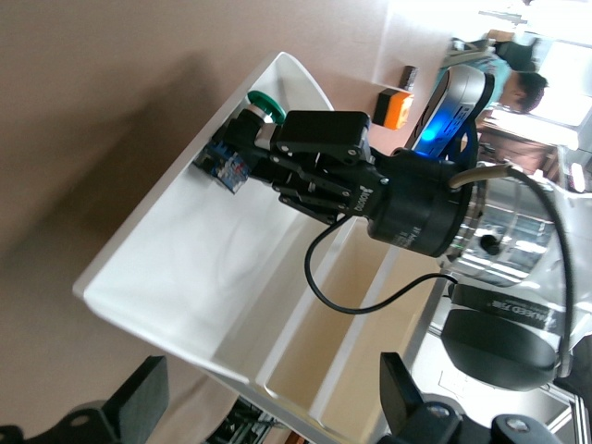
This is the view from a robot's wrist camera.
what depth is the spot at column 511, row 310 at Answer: 272 millimetres
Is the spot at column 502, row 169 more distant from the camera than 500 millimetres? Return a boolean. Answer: false
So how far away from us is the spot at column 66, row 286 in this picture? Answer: 316 millimetres
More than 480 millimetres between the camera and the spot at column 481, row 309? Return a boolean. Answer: false
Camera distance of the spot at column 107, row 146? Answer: 297 millimetres
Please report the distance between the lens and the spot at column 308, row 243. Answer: 482 millimetres
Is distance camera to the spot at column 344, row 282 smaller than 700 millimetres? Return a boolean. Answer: true
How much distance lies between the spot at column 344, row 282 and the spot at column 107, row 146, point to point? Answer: 302 millimetres
